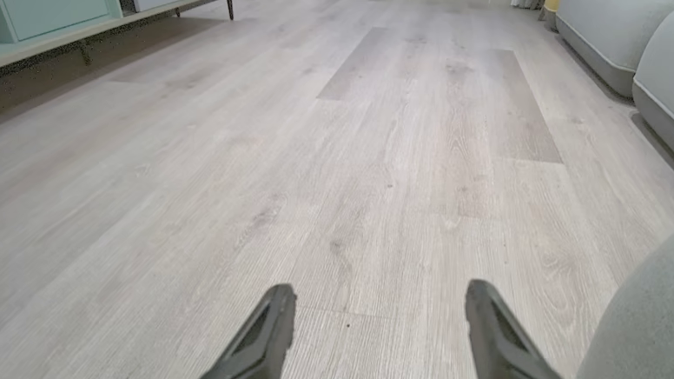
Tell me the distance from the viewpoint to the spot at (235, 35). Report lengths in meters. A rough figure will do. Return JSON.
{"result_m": 2.3}
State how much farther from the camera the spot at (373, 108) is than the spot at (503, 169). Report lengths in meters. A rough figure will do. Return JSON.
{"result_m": 0.4}
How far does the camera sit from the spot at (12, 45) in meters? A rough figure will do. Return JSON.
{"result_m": 1.3}
